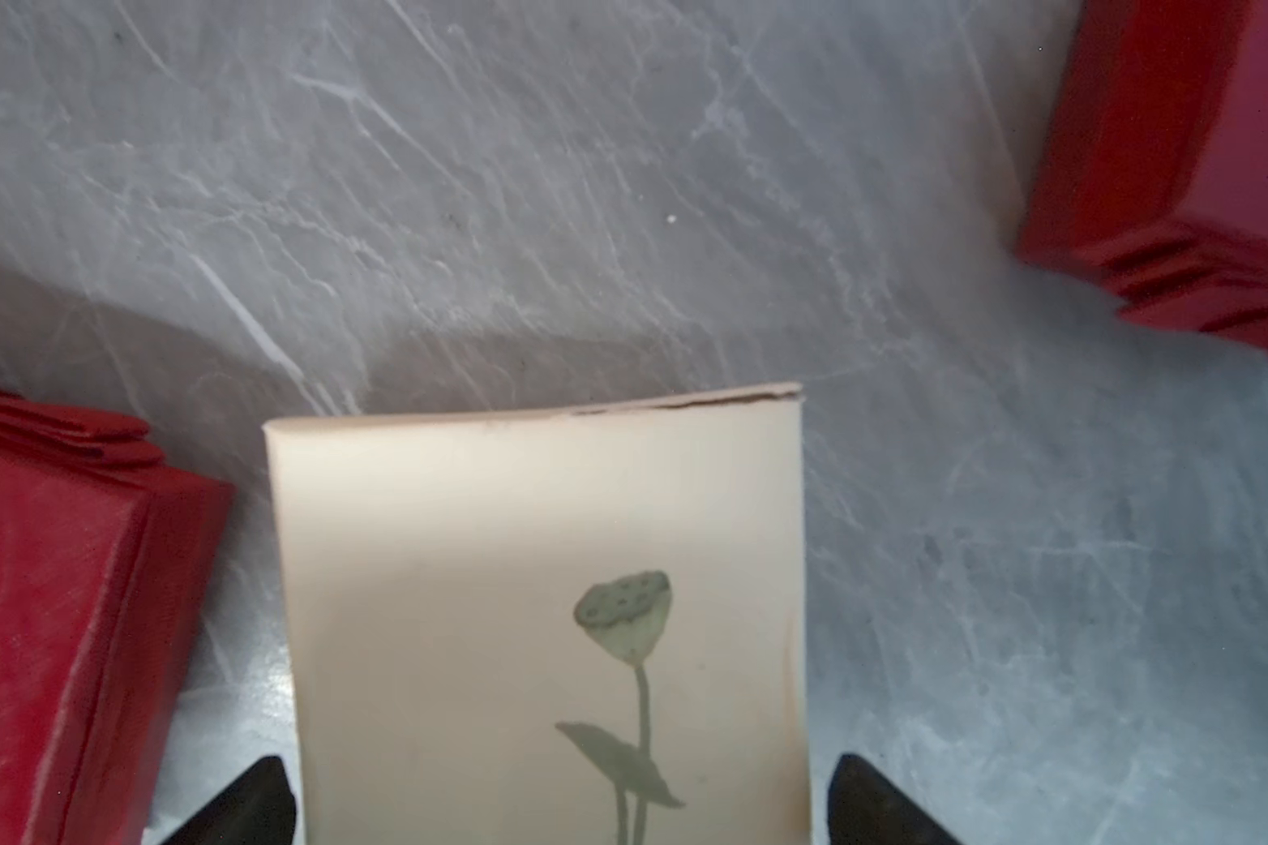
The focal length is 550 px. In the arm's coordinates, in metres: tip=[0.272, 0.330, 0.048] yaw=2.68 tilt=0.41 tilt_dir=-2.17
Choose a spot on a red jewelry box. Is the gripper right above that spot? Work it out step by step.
Red jewelry box: pixel (5, 535)
Where the gripper would land: (562, 786)
Error right in the picture: about -0.087 m
Error up in the picture: about 0.042 m
Picture right, in the arm's axes = (cos(yaw), sin(yaw)) = (cos(2.68), sin(2.68)) = (-0.895, 0.445)
Picture up, in the arm's axes = (-sin(yaw), cos(yaw)) = (-0.445, -0.895)
Move = error right * picture right + error up * picture up = -0.087 * (-0.895, 0.445) + 0.042 * (-0.445, -0.895) = (0.059, -0.076) m
Target = tip + move = (0.272, 0.330) + (0.059, -0.076) = (0.331, 0.254) m
Distance to move = sqrt(0.059^2 + (-0.076)^2) = 0.096 m
Lined up (within 0.02 m)? 0.096 >= 0.02, so no
